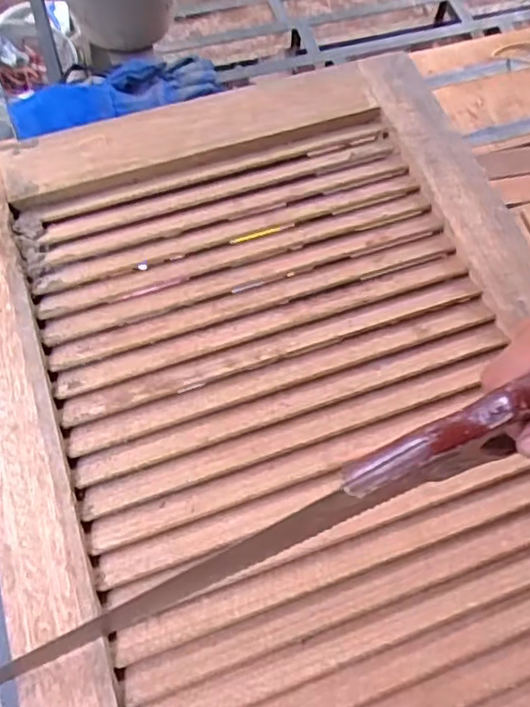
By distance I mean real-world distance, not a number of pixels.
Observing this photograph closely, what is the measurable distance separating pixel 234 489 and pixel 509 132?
4.003 ft

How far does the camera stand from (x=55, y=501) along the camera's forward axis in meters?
0.464

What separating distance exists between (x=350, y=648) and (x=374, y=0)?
236.7 cm

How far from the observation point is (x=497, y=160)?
4.331ft

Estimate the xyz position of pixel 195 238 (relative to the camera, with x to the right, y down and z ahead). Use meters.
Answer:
(-0.065, -0.107, 0.577)

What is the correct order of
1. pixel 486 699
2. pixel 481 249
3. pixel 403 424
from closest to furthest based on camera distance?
pixel 486 699 < pixel 403 424 < pixel 481 249

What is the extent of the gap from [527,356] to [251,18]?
2.061 meters

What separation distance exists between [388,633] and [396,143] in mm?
447

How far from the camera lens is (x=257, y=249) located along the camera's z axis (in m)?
0.574

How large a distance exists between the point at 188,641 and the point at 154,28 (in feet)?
3.798

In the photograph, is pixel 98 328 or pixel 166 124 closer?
pixel 98 328

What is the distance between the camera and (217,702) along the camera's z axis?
42.9cm

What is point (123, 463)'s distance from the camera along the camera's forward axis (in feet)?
1.601

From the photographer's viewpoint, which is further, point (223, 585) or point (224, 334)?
point (224, 334)

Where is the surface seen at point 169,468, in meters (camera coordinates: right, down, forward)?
(-0.075, 0.090, 0.491)

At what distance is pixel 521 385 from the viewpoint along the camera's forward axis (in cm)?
33.0

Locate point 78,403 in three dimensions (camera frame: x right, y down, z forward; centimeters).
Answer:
(-15.2, 4.0, 51.0)

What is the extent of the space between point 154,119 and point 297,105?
14.5cm

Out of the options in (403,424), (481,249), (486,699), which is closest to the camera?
(486,699)

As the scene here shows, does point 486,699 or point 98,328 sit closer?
point 486,699

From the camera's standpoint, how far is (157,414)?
50.8 cm

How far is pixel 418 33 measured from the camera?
77.13 inches

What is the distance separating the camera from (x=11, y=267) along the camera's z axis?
546 millimetres
